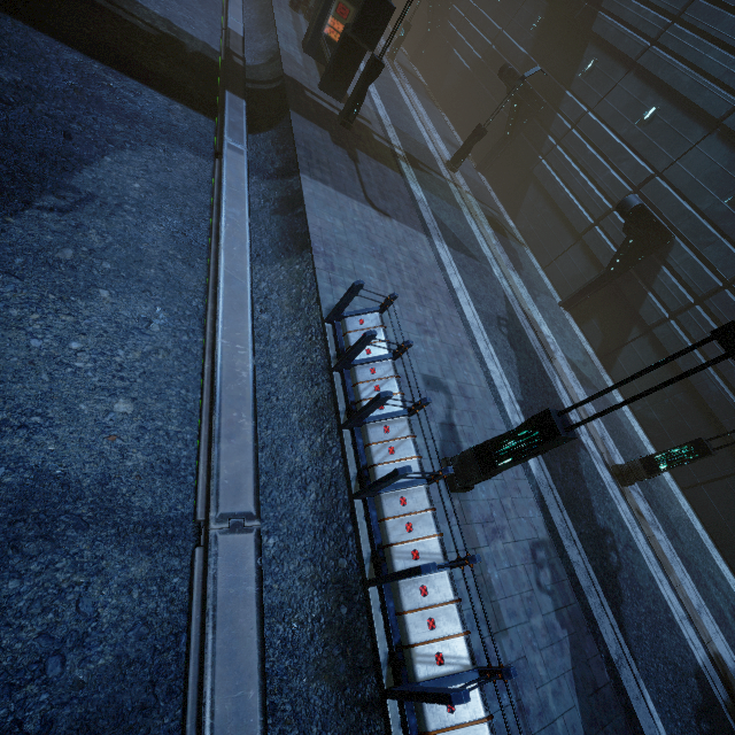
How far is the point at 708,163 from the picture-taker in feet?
48.9

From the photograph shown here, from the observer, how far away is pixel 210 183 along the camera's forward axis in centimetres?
984

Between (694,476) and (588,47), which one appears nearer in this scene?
(694,476)

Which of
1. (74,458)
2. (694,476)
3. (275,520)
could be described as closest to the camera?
(74,458)

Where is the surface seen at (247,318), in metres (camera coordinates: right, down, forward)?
(-2.31, -0.94, 7.06)

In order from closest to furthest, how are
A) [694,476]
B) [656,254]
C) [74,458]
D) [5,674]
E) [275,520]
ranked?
[5,674]
[74,458]
[275,520]
[694,476]
[656,254]

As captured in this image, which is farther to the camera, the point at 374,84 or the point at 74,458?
the point at 374,84

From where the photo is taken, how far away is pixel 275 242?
9.45 metres

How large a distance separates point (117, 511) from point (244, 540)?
1.75 metres

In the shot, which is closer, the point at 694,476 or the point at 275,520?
the point at 275,520

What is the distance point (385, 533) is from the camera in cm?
548

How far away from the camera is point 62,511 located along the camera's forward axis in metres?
4.64

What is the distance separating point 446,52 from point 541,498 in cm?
3659

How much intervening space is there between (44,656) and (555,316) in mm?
18488

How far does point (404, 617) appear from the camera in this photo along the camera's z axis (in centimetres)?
491

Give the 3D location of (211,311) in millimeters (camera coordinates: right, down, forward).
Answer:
(-3105, -1111, 7332)

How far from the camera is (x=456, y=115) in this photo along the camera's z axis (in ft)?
93.1

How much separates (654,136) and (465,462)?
19.3 m

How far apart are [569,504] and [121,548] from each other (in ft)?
30.7

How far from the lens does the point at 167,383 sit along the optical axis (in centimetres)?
627

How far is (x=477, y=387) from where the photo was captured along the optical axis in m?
9.70

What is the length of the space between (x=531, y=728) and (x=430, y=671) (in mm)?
2355

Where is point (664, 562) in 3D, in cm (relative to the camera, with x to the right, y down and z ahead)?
(826, 542, 1023)
